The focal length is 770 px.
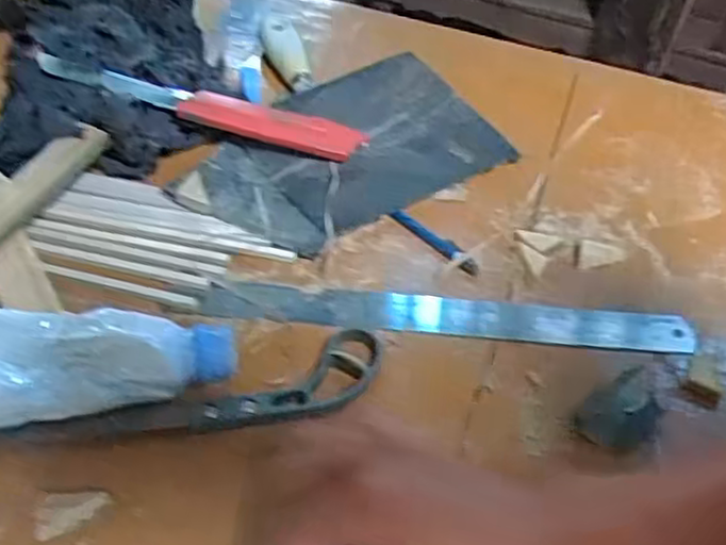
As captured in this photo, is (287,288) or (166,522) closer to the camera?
(166,522)

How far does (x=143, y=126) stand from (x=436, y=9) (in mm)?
1662

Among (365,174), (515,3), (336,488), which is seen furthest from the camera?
(515,3)

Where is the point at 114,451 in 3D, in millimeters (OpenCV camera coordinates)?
(-127, 92, 395)

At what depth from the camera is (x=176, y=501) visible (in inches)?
15.03

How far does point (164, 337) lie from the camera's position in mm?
408

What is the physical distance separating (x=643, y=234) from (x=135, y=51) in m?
0.40

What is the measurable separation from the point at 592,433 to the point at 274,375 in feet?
0.59

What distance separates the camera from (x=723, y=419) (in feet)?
1.45

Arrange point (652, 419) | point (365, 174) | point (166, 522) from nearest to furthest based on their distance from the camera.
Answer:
point (166, 522), point (652, 419), point (365, 174)

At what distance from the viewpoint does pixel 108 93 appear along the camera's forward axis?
51.3 centimetres

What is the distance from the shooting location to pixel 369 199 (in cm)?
54.5

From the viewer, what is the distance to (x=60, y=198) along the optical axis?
0.51 meters

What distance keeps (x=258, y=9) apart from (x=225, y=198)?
26.4 centimetres

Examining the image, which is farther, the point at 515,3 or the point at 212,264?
the point at 515,3

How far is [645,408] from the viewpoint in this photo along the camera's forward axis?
17.18 inches

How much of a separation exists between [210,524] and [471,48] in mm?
475

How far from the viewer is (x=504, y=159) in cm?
57.6

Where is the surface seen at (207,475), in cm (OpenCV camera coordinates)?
(-7.9, 10.2, 39.0)

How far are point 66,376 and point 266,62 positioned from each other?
336mm

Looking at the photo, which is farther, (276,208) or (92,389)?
(276,208)

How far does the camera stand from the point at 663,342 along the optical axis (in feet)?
1.59

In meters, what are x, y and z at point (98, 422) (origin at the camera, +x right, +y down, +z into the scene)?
(-0.138, 0.078, 0.403)
